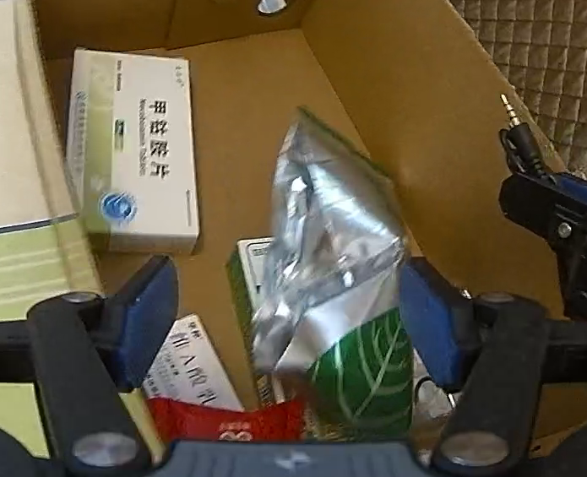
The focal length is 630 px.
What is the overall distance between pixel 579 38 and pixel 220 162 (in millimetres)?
492

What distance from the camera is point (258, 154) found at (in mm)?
383

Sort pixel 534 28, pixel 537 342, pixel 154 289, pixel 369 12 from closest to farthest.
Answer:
pixel 537 342 → pixel 154 289 → pixel 369 12 → pixel 534 28

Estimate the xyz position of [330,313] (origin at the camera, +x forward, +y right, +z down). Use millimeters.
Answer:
(256, 15, 31)

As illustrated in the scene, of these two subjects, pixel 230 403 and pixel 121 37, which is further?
pixel 121 37

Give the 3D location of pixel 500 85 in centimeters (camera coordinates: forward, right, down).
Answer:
(29.1, 10.2, -7.2)

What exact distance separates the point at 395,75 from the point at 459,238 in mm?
103

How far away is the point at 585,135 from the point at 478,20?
0.217m

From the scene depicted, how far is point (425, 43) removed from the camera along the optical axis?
329 mm

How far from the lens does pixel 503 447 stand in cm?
6.4

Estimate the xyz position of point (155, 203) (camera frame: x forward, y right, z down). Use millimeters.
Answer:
(316, -70, -17)

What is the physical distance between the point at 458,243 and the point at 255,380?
0.137 metres

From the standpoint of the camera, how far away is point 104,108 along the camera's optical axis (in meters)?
0.329

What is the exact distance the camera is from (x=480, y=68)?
0.299m

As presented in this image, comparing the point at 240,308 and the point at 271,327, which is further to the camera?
the point at 240,308

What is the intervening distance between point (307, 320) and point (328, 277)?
1.07 inches

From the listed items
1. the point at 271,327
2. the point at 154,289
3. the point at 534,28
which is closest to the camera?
the point at 154,289

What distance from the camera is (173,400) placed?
0.266 metres

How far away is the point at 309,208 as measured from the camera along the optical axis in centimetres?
30.4

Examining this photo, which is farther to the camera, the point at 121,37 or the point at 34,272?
the point at 121,37

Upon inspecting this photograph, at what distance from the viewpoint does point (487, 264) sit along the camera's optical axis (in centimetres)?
33.4

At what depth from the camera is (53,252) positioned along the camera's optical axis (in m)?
0.315

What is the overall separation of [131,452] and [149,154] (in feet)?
0.911
